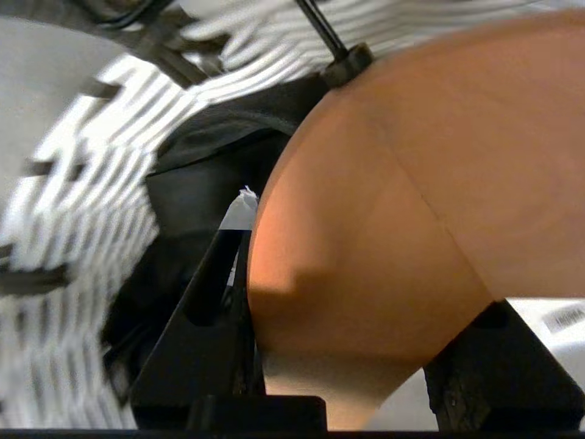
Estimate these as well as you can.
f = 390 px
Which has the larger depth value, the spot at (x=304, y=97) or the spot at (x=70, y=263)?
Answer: The spot at (x=70, y=263).
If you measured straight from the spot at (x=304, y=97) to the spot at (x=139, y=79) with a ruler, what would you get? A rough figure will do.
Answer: 6 cm.
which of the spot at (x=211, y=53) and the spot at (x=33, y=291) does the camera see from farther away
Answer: The spot at (x=33, y=291).
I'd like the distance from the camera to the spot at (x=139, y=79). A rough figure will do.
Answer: 12 cm.
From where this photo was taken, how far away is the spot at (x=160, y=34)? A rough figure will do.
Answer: 11 cm.
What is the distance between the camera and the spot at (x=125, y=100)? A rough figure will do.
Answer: 13 cm.
